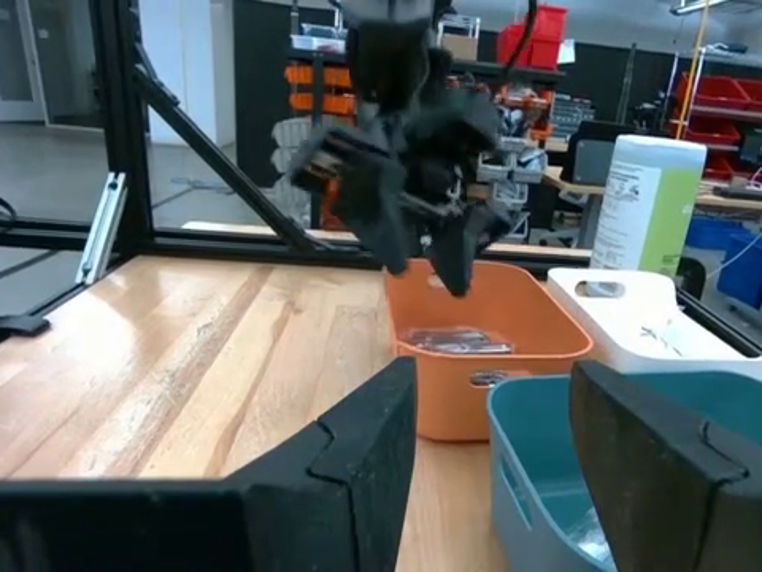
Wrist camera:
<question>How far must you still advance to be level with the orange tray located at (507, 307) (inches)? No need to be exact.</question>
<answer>16 inches forward.</answer>
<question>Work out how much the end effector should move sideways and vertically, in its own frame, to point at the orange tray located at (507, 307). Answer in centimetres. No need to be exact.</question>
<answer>Move the gripper 6 centimetres right and 15 centimetres down.</answer>
